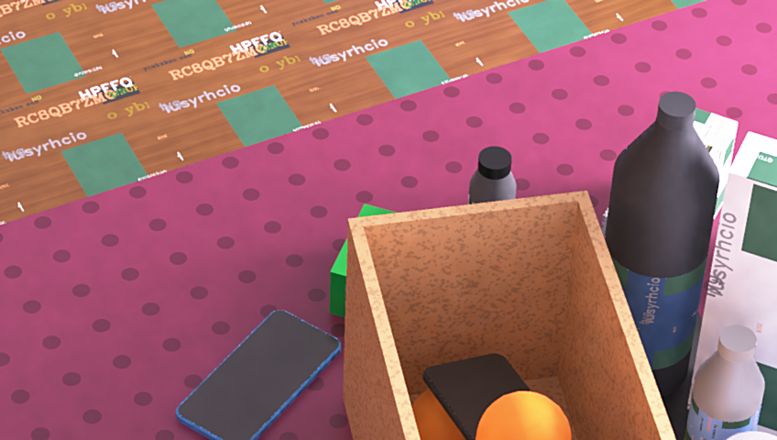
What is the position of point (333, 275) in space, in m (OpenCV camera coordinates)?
(-0.049, 0.049, 2.291)

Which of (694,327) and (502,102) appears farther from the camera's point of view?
(502,102)

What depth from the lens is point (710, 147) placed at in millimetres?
2343

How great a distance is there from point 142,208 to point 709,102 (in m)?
0.57

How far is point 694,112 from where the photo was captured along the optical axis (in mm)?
2071

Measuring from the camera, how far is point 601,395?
6.959 ft

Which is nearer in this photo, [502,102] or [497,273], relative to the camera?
[497,273]

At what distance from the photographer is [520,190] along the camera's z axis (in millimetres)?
2446

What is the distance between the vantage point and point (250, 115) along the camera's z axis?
11.354 ft

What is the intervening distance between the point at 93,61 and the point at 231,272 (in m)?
1.23

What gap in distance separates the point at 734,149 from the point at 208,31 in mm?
1245

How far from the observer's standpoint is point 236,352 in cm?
227.9

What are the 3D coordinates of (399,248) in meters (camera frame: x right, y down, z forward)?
(0.009, 0.024, 2.122)

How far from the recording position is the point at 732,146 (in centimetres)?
238.6

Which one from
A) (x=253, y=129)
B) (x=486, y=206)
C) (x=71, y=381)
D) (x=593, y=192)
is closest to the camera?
(x=486, y=206)

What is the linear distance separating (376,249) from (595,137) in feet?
1.47

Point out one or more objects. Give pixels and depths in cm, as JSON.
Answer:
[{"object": "phone", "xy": [258, 379], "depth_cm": 225.8}]

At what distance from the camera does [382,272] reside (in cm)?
213.8
